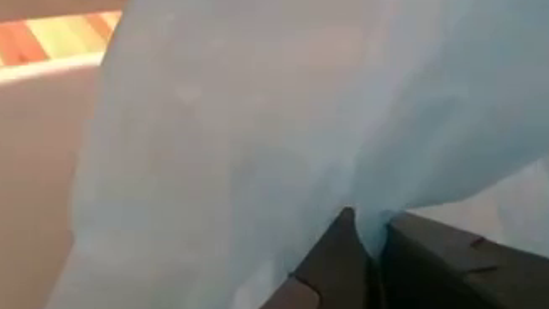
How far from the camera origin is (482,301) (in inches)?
2.15

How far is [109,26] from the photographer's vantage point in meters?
0.67

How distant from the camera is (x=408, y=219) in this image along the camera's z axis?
9.6cm

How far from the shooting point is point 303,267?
80 millimetres

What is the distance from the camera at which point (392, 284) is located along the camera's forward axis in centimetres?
7.3
